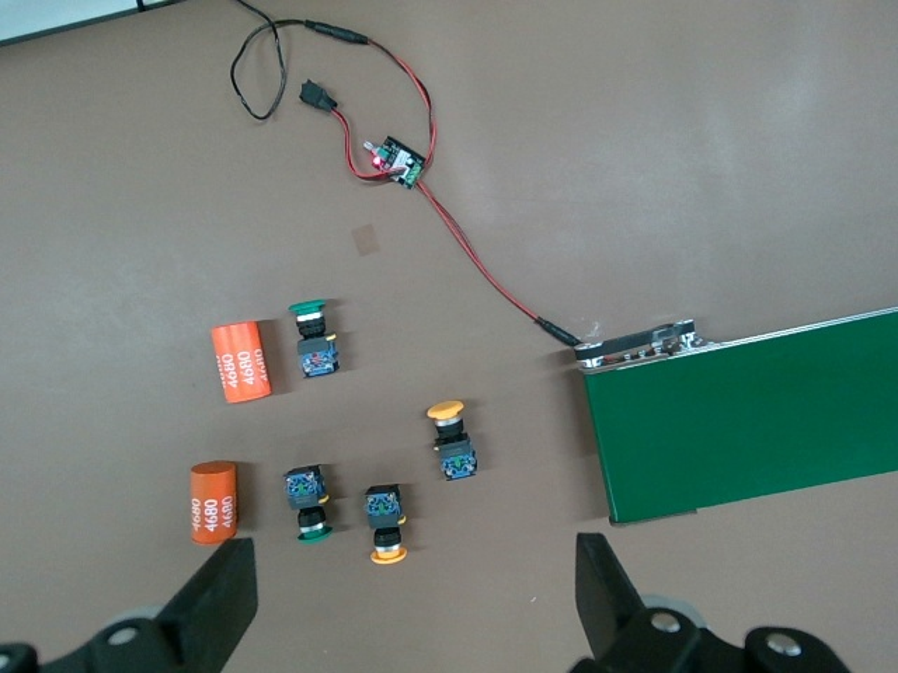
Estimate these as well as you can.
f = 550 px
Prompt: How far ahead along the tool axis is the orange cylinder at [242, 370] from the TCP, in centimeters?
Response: 39.6 cm

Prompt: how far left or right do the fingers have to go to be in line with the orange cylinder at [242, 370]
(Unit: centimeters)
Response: left: 20.8 cm

